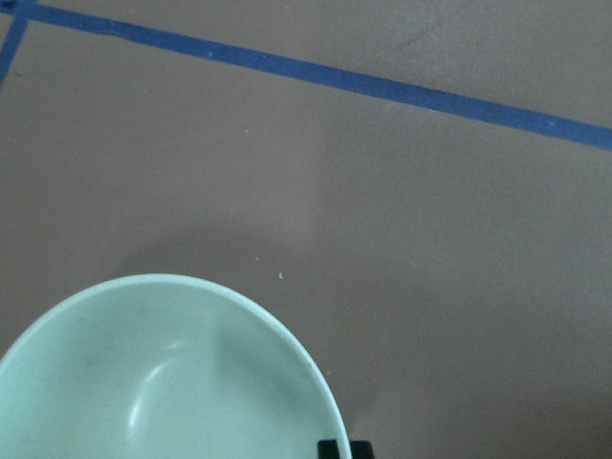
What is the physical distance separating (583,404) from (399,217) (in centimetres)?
11.2

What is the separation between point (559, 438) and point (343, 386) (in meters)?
0.09

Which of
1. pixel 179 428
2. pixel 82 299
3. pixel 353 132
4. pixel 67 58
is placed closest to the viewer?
pixel 82 299

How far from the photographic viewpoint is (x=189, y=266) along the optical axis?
0.22 metres

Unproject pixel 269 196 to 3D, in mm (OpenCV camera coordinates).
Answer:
(-19, -16, 221)

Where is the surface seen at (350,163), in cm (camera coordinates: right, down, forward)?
(2.1, -3.2, 22.0)

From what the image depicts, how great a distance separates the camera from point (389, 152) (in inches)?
8.61

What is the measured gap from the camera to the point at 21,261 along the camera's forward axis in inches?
8.98

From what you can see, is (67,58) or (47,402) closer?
(47,402)

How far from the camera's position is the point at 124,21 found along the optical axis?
0.25m

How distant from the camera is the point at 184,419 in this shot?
197 millimetres

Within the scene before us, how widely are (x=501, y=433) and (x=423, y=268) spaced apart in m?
0.08

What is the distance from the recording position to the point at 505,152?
8.36 inches

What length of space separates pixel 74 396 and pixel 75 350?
0.84 inches

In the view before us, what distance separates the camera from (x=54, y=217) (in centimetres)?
23.1

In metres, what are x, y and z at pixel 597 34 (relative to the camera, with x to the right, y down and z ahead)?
(0.144, -0.096, 0.219)

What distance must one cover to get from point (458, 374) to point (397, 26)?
0.575 feet

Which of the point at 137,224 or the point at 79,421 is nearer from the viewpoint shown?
the point at 79,421

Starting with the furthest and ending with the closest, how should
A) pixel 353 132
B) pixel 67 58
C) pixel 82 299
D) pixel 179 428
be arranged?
pixel 67 58
pixel 353 132
pixel 179 428
pixel 82 299

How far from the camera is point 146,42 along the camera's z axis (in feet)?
0.81

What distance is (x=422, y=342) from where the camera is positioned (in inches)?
7.87

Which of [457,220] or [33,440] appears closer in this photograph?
[33,440]

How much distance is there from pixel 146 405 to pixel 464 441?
0.459 feet
